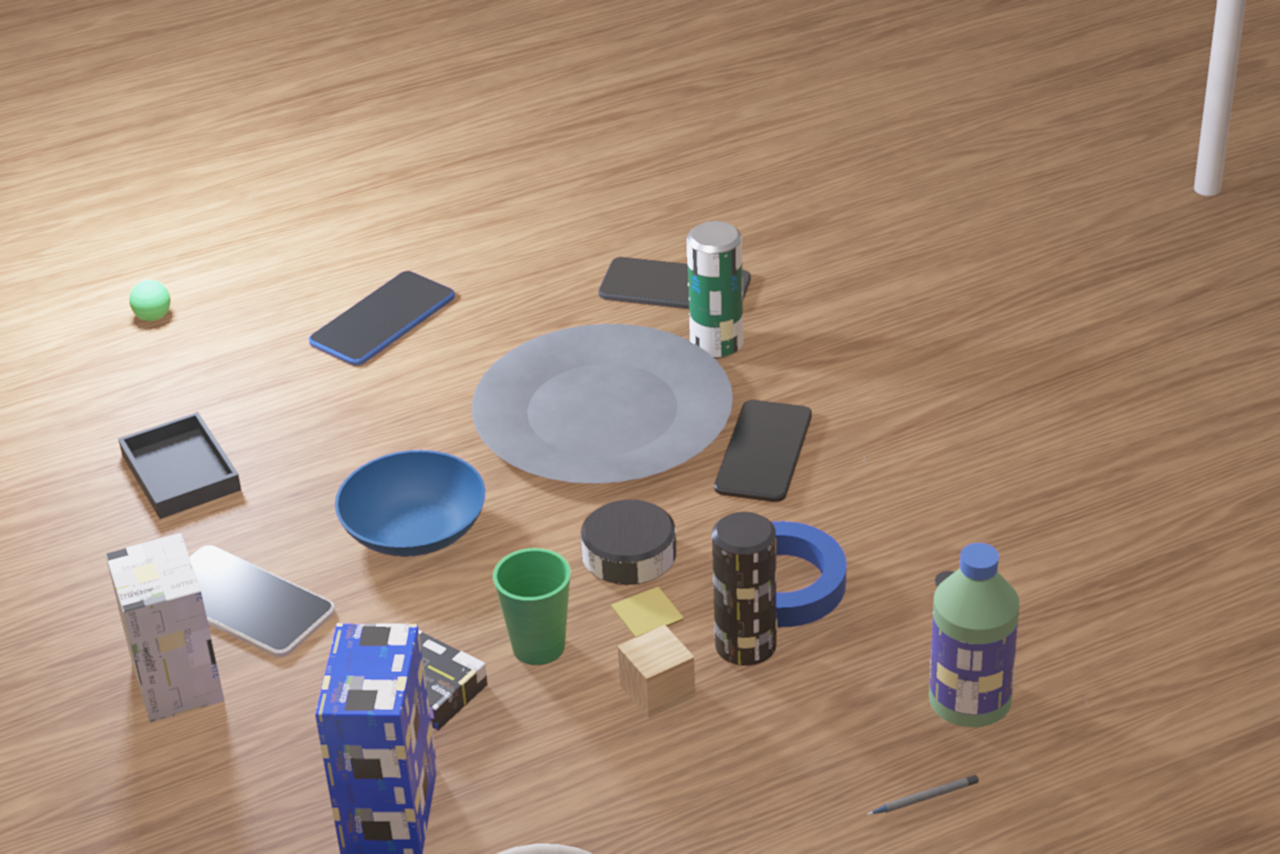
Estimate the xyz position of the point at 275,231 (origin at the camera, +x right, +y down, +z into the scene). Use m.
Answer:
(-0.398, -0.213, 2.535)

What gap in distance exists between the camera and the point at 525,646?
196.8 cm

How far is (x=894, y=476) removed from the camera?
2.162 m

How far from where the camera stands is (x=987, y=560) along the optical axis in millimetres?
1829

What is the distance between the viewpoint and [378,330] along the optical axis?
236.6 centimetres

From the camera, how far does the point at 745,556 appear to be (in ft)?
6.202

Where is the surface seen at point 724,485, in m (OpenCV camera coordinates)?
(0.078, 0.054, 2.149)

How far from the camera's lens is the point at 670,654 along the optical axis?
1.921 meters

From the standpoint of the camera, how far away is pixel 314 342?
235.5 centimetres

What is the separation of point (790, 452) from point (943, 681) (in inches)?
14.26

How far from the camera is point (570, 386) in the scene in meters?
2.286

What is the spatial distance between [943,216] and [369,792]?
1039 mm

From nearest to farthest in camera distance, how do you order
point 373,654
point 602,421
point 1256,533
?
point 373,654 → point 1256,533 → point 602,421

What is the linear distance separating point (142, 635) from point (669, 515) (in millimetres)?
480

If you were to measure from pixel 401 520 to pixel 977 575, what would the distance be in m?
0.575

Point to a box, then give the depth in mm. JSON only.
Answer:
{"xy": [165, 627], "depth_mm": 1895}

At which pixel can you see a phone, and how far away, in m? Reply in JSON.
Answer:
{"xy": [381, 318], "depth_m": 2.383}

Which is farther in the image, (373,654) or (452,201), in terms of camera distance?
(452,201)

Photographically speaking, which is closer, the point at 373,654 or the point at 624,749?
the point at 373,654
